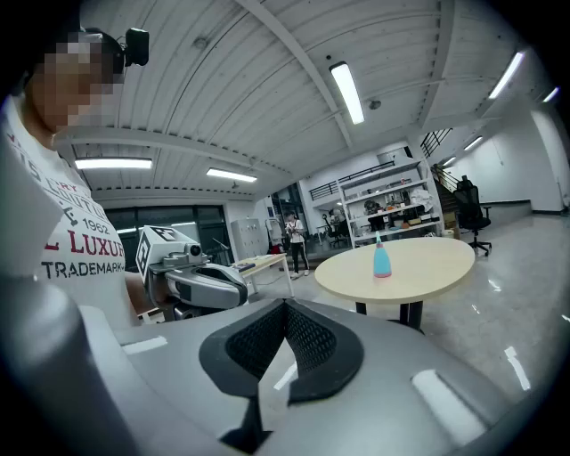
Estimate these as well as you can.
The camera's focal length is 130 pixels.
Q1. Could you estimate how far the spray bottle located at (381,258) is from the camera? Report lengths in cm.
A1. about 53.3 cm

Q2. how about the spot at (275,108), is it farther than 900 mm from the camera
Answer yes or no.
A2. yes

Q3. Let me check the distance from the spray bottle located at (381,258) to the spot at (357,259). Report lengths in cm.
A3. about 40.9 cm

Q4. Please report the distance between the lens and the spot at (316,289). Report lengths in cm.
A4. about 236.8 cm

